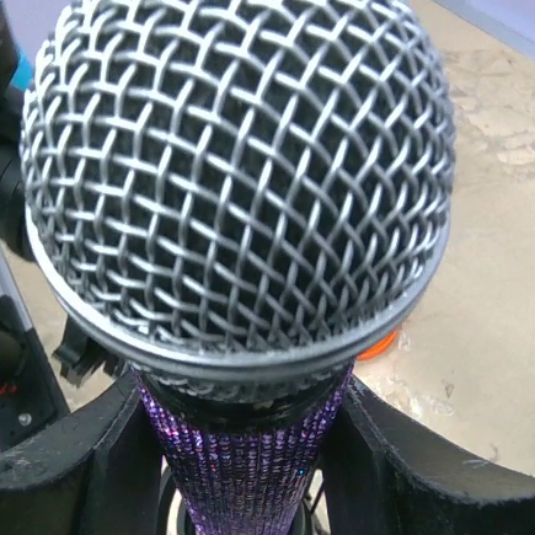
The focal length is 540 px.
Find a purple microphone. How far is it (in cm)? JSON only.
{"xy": [240, 132], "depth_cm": 5.6}
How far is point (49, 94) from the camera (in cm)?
6.2
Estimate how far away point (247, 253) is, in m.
0.059
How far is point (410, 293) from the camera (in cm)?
7.0
